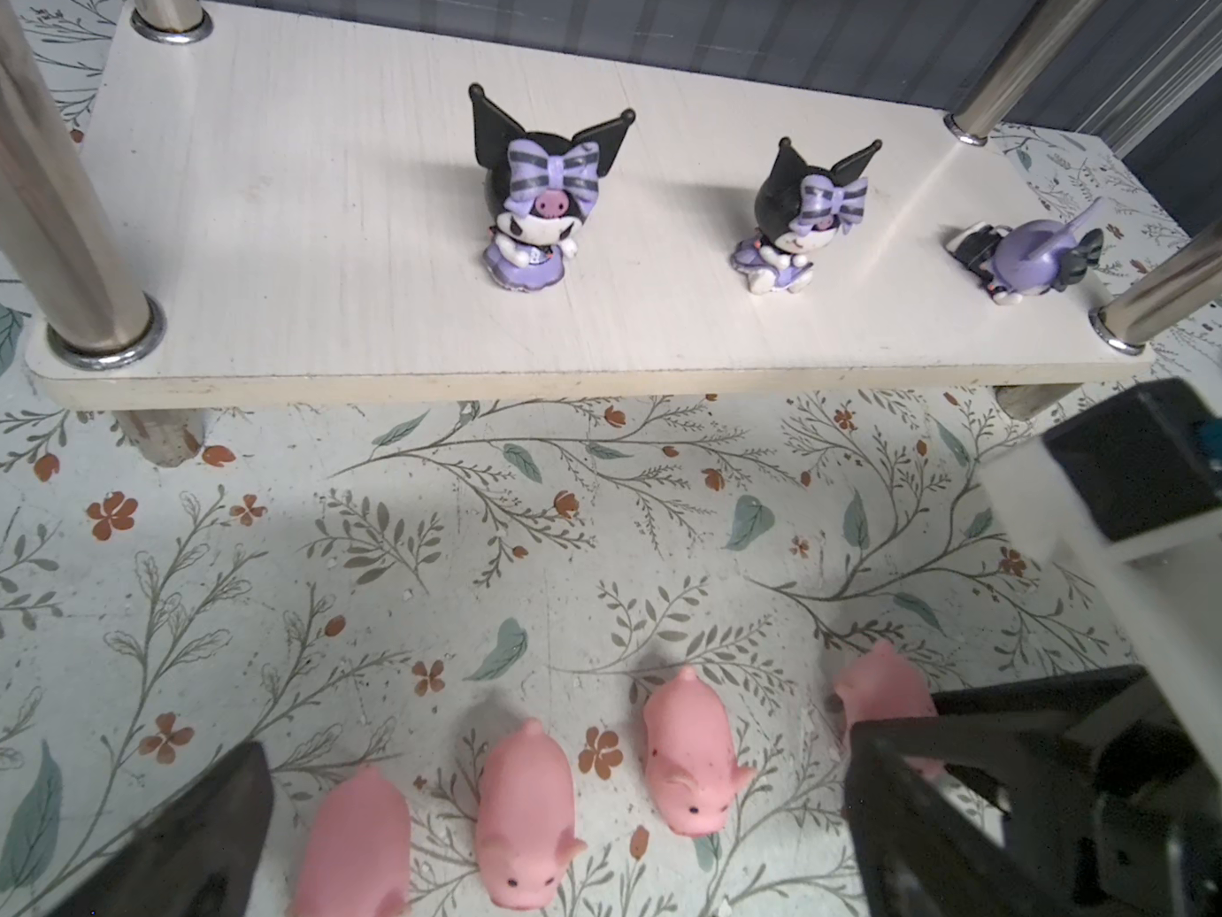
Query: Is the pink pig at pixel x=695, y=778's width under 2 in?
Result: Yes.
